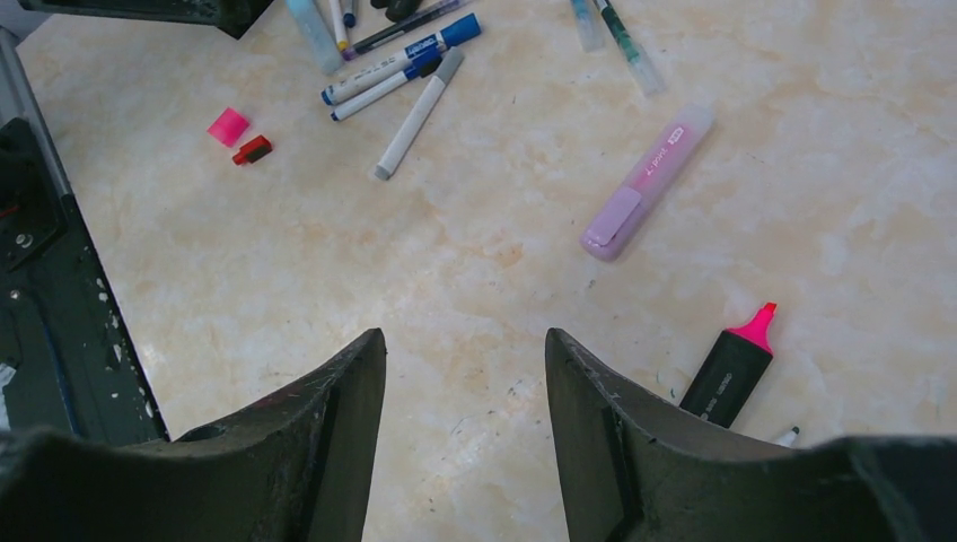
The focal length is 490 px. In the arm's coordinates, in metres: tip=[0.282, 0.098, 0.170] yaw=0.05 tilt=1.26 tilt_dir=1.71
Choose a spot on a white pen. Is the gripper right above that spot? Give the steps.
White pen: at (440, 79)
Where the gripper would land: (539, 403)
Error right in the picture ≈ -0.065 m
Error up in the picture ≈ 0.251 m
Picture right, in the arm's axes = (cos(yaw), sin(yaw)) = (cos(0.05), sin(0.05)) = (0.999, 0.050)
Picture up, in the arm's axes = (-sin(yaw), cos(yaw)) = (-0.050, 0.999)
Move = error right × picture right + error up × picture up = -0.065 × (0.999, 0.050) + 0.251 × (-0.050, 0.999) = (-0.077, 0.247) m
Target = tip + move = (0.282, 0.098) + (-0.077, 0.247) = (0.205, 0.345) m
Distance to move = √((-0.077)² + 0.247²) = 0.259 m
Lined up (within 0.02 m)? 0.259 ≥ 0.02, so no
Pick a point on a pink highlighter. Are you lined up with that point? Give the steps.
Pink highlighter: at (613, 228)
Where the gripper would land: (539, 403)
Error right in the picture ≈ 0.053 m
Error up in the picture ≈ 0.098 m
Picture right, in the arm's axes = (cos(yaw), sin(yaw)) = (cos(0.05), sin(0.05)) = (0.999, 0.050)
Picture up, in the arm's axes = (-sin(yaw), cos(yaw)) = (-0.050, 0.999)
Move = error right × picture right + error up × picture up = 0.053 × (0.999, 0.050) + 0.098 × (-0.050, 0.999) = (0.048, 0.101) m
Target = tip + move = (0.282, 0.098) + (0.048, 0.101) = (0.330, 0.199) m
Distance to move = √(0.048² + 0.101²) = 0.112 m
Lined up (within 0.02 m)? 0.112 ≥ 0.02, so no
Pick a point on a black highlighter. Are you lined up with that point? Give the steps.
Black highlighter: at (739, 358)
Where the gripper would land: (539, 403)
Error right in the picture ≈ 0.110 m
Error up in the picture ≈ 0.017 m
Picture right, in the arm's axes = (cos(yaw), sin(yaw)) = (cos(0.05), sin(0.05)) = (0.999, 0.050)
Picture up, in the arm's axes = (-sin(yaw), cos(yaw)) = (-0.050, 0.999)
Move = error right × picture right + error up × picture up = 0.110 × (0.999, 0.050) + 0.017 × (-0.050, 0.999) = (0.109, 0.022) m
Target = tip + move = (0.282, 0.098) + (0.109, 0.022) = (0.391, 0.120) m
Distance to move = √(0.109² + 0.022²) = 0.111 m
Lined up (within 0.02 m)? 0.111 ≥ 0.02, so no
